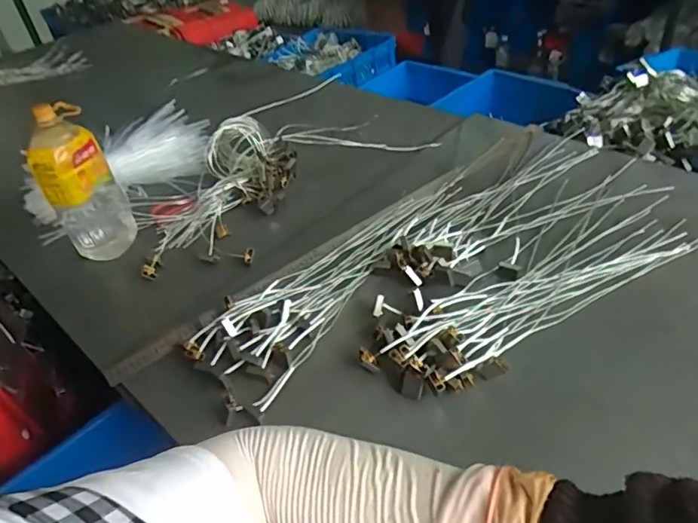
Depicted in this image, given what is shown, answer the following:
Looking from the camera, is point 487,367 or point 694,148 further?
point 694,148

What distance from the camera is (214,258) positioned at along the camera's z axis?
977 mm

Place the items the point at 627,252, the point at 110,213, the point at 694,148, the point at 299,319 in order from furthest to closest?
the point at 694,148 → the point at 110,213 → the point at 627,252 → the point at 299,319

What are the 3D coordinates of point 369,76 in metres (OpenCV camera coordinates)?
(0.086, -0.766, 2.186)

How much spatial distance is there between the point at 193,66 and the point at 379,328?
1526 millimetres

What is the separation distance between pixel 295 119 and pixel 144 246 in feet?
1.48

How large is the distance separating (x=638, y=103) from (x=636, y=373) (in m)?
0.97

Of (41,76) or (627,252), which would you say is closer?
(627,252)

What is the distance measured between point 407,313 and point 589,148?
2.183 ft

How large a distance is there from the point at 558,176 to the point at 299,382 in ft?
2.28

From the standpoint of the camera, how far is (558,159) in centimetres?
114.0

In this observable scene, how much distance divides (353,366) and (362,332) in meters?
0.06

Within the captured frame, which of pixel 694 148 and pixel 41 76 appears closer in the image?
pixel 694 148

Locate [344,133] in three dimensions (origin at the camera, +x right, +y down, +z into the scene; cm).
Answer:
(-1.0, -31.3, 129.5)

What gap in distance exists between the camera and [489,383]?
72.0 cm

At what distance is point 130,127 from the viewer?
1.29 m

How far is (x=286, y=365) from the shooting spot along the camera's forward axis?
29.96 inches

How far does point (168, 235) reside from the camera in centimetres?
104.3

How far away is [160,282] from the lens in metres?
1.02

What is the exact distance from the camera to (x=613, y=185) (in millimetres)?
1058

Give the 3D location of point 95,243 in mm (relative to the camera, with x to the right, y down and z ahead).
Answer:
(-486, -34, 1011)

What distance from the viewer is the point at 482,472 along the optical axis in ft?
1.05

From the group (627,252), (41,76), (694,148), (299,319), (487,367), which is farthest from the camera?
(41,76)
